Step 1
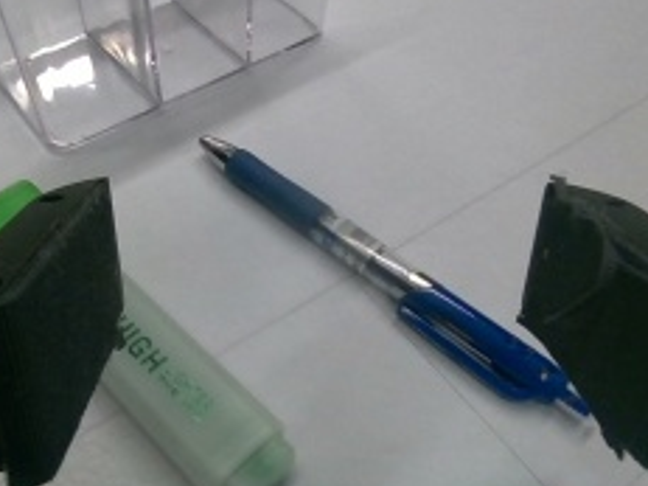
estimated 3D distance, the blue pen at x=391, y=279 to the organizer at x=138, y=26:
0.117 m.
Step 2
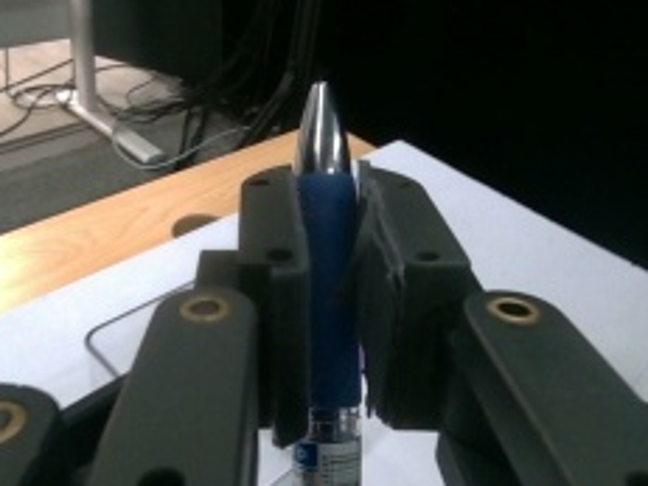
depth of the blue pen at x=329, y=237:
0.106 m.
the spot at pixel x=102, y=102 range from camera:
1.967 m.
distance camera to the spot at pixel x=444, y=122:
1.348 m.
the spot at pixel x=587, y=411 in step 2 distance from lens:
0.064 m.
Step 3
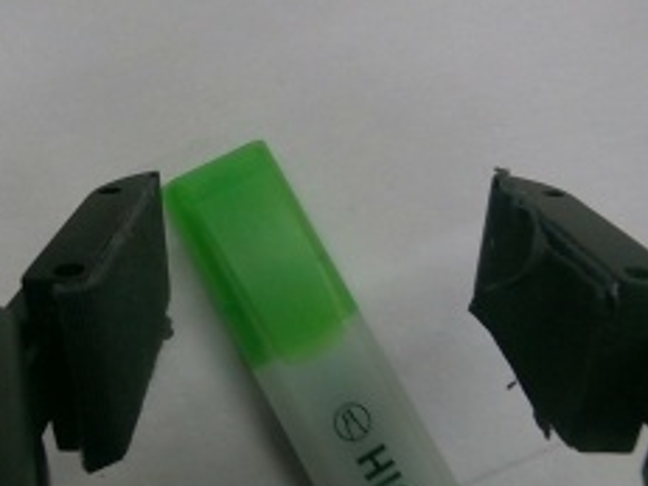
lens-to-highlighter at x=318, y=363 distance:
0.112 m.
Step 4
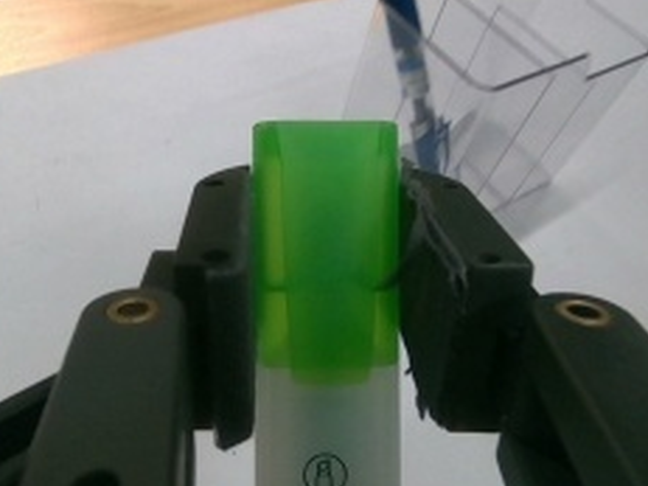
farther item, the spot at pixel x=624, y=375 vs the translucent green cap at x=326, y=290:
The translucent green cap at x=326, y=290.
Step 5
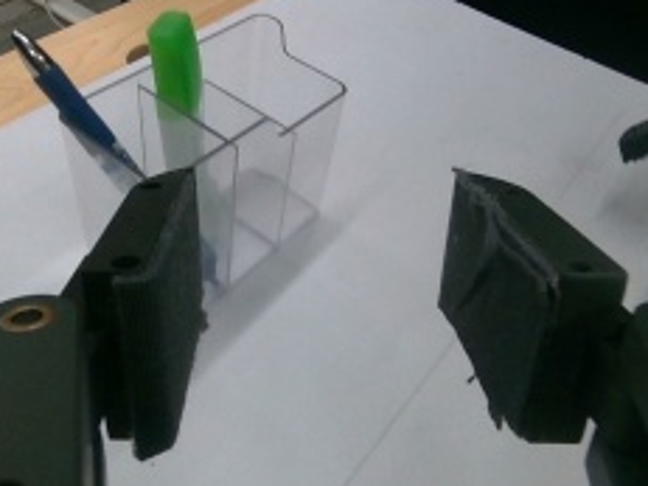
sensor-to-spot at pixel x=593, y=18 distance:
1.128 m.
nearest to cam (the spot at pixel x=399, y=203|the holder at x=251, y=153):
The holder at x=251, y=153.
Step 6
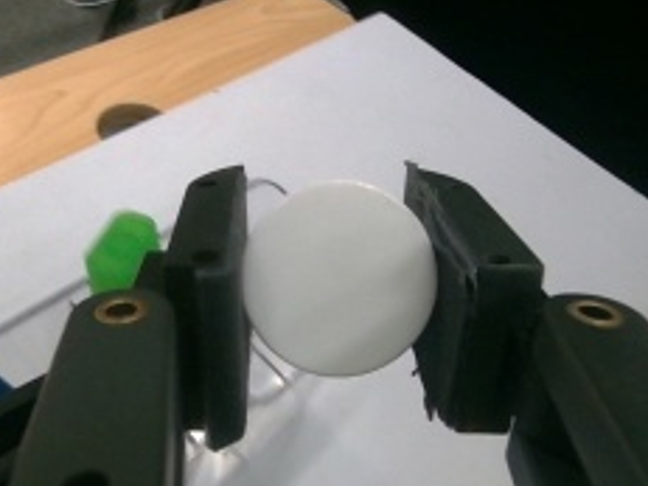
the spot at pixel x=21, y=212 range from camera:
0.307 m.
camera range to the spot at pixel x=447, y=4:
1.199 m.
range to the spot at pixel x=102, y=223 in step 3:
0.086 m.
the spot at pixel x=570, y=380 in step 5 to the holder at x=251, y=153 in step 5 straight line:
0.189 m.
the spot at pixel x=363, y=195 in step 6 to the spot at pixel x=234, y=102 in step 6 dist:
0.328 m.
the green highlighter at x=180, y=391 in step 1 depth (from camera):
0.147 m.
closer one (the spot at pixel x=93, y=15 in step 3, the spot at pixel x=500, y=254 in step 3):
The spot at pixel x=500, y=254 in step 3.
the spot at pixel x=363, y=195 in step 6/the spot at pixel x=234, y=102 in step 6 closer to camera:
The spot at pixel x=363, y=195 in step 6.
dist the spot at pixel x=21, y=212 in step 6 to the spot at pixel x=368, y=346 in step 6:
0.268 m.
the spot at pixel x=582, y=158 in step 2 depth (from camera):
1.173 m.
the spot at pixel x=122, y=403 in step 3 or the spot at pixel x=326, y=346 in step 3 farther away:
The spot at pixel x=326, y=346 in step 3.
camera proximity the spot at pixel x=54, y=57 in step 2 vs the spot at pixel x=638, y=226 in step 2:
The spot at pixel x=638, y=226 in step 2.
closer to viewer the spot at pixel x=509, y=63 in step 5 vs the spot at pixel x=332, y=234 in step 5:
The spot at pixel x=332, y=234 in step 5.
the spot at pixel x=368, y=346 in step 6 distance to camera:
0.098 m.
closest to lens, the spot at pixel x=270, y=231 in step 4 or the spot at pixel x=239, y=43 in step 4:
The spot at pixel x=270, y=231 in step 4.
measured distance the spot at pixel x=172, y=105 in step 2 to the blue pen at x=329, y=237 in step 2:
2.017 m.
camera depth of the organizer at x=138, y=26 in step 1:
0.201 m.
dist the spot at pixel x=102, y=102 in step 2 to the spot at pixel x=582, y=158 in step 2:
1.472 m.
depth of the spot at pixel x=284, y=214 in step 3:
0.115 m.
